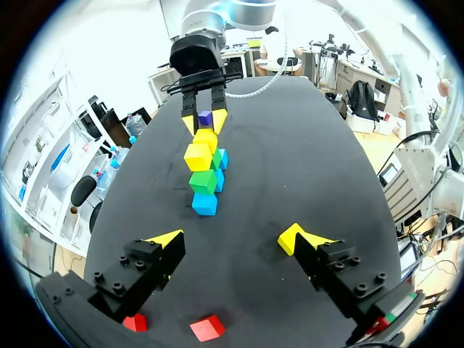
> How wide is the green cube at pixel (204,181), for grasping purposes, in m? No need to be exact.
0.04 meters
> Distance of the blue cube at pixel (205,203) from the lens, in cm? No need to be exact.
22 centimeters
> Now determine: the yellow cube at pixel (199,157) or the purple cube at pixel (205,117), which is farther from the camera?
The purple cube
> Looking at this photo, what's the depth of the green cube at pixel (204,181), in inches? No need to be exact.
8 inches
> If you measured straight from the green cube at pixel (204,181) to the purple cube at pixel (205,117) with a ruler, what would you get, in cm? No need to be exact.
25 centimeters
